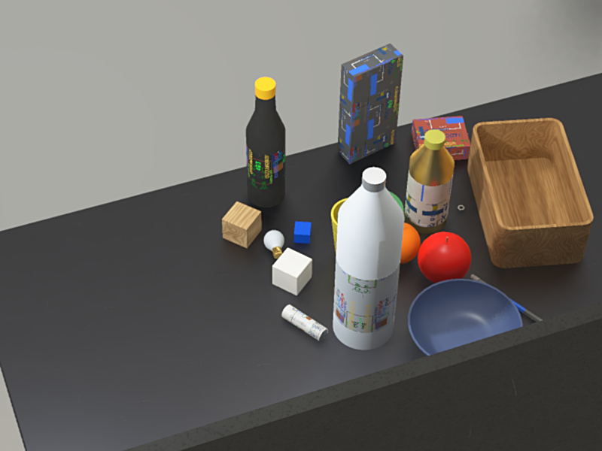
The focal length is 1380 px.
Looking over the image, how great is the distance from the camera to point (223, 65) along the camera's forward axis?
330.9 centimetres

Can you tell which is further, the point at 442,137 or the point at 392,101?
the point at 392,101

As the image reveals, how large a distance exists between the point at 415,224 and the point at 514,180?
0.197 metres

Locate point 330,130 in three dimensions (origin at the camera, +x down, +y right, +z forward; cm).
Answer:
(-21.7, 6.8, 316.3)

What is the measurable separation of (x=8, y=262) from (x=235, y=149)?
3.614 feet

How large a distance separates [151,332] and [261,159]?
312 millimetres

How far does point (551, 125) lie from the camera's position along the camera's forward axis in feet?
7.180

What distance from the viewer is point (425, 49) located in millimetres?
3357

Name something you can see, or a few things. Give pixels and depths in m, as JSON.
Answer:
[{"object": "bulb", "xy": [275, 243], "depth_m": 2.081}, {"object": "box", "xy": [369, 102], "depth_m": 2.155}]

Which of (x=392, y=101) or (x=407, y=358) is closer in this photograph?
(x=407, y=358)

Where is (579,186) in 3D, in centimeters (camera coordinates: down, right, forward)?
(-6.0, 41.9, 208.7)

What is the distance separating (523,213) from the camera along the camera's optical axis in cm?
215.7

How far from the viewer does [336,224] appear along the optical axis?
2016mm

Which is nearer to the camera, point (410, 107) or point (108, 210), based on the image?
point (108, 210)

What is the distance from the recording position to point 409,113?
3206mm

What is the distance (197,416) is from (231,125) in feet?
4.480

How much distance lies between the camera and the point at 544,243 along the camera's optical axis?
2.052m

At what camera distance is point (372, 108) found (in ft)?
7.113
